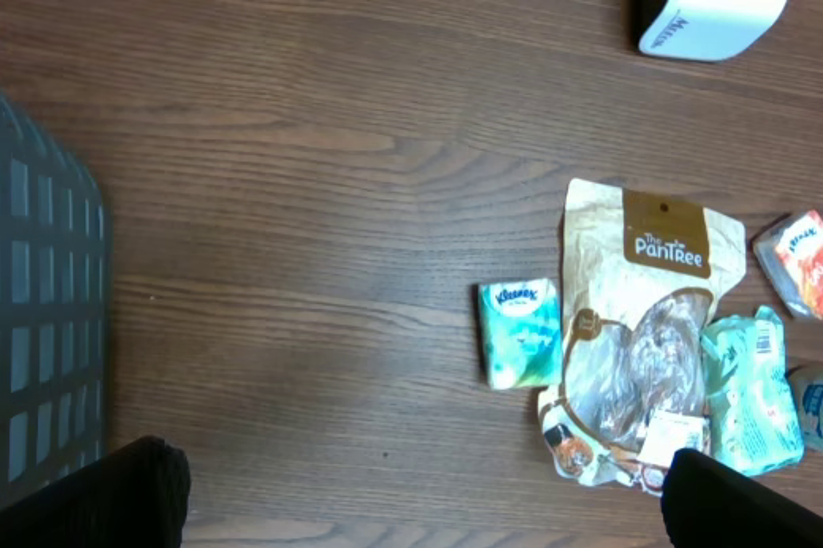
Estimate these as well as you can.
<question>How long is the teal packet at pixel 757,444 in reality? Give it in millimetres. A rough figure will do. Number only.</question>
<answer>119</answer>
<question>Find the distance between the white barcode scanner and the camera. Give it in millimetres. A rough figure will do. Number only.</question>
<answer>381</answer>
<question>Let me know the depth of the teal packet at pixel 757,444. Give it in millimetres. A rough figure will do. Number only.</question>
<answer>386</answer>
